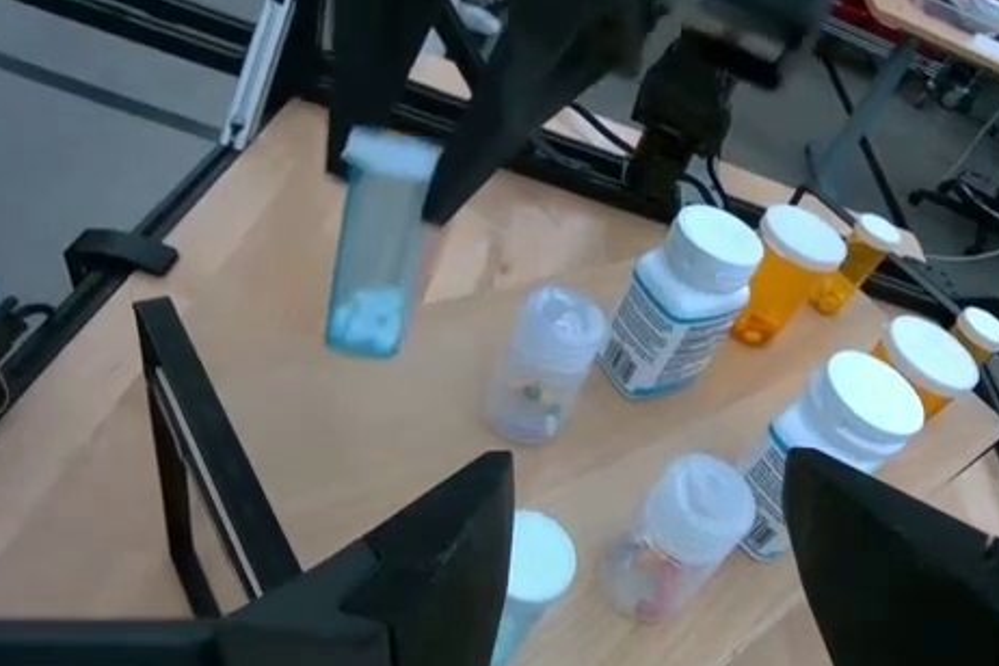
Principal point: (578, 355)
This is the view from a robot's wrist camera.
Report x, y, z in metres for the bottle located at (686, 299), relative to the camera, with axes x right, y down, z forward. 0.043, -0.023, 0.283
